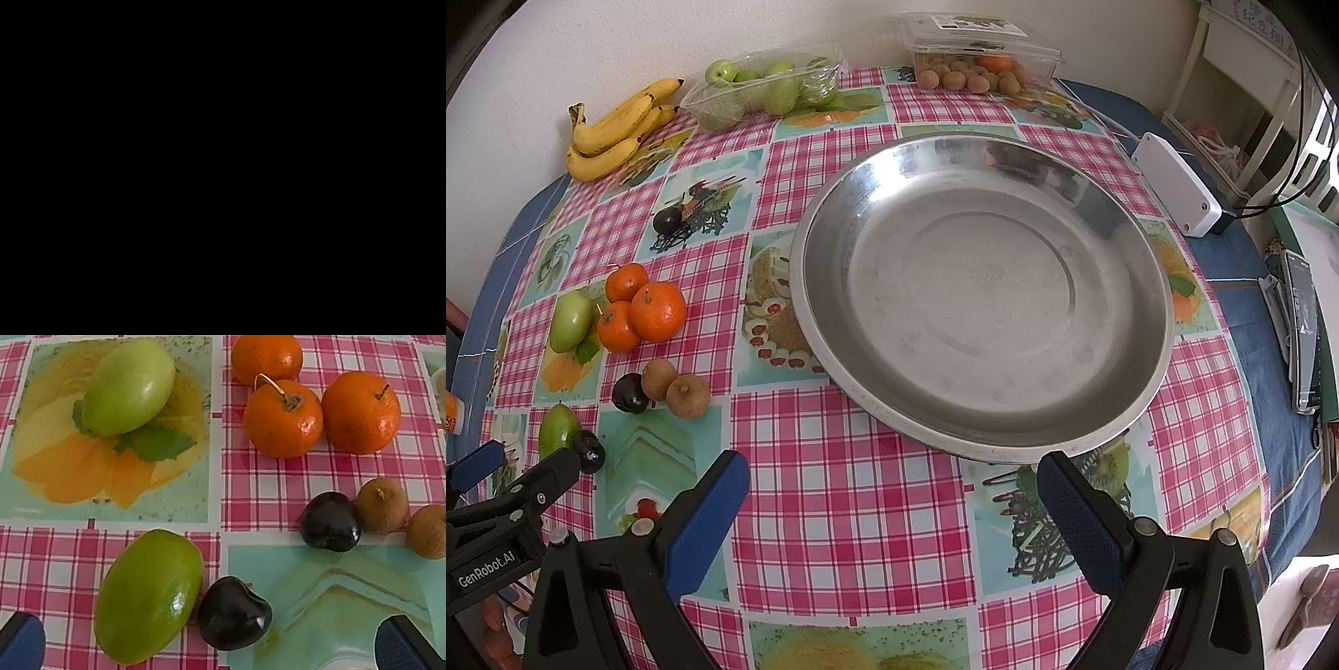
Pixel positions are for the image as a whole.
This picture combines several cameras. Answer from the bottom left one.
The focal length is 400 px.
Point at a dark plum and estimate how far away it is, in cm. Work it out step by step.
Position in the image: (234, 614)
Edges: (203, 593), (258, 640)
Span in pixels = √((258 - 203)² + (640 - 593)²) = 72 px
Actual span ≈ 2.8 cm
Distance from the camera = focal length × actual span / span in pixels = 400 × 2.8 / 72 = 15.6 cm
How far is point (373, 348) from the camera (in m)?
0.21
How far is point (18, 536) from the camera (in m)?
0.18
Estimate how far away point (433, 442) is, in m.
0.19
